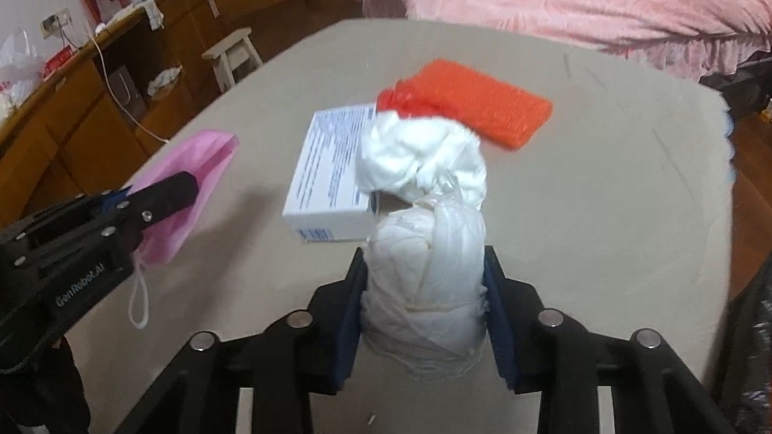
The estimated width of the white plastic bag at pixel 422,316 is 3 cm.
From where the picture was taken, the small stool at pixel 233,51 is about 155 cm away.
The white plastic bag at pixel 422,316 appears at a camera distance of 8 cm.
